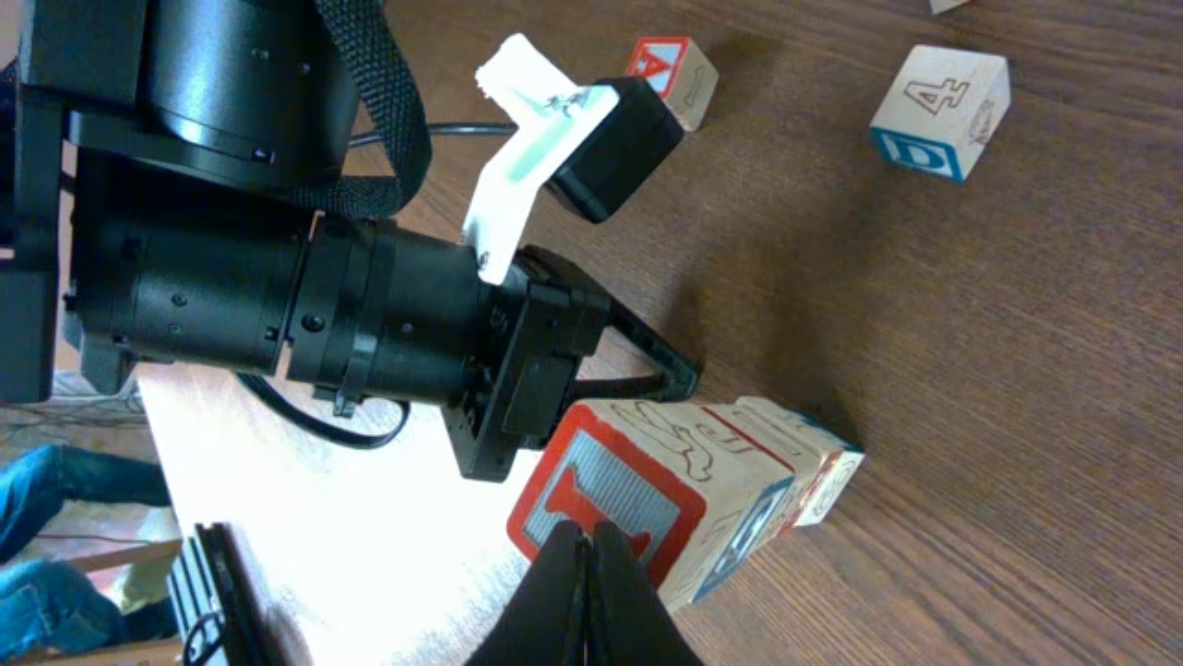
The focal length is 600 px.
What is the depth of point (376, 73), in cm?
14.4
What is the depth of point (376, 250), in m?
0.180
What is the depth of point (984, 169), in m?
0.211
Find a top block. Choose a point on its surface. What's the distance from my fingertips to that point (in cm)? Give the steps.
Where the fingertips would meet: pixel (585, 551), depth ~ 9.5 cm
Top block: pixel (947, 102), depth ~ 19.4 cm
Forward = object depth - fingertip depth = 19.4 - 9.5 = 9.9 cm
Right of the fingertips ~ 11.8 cm
Down from the fingertips ~ -10.9 cm
Straight-line distance = sqrt(forward**2 + right**2 + down**2) = sqrt(9.9**2 + 11.8**2 + (-10.9)**2) = 18.9 cm
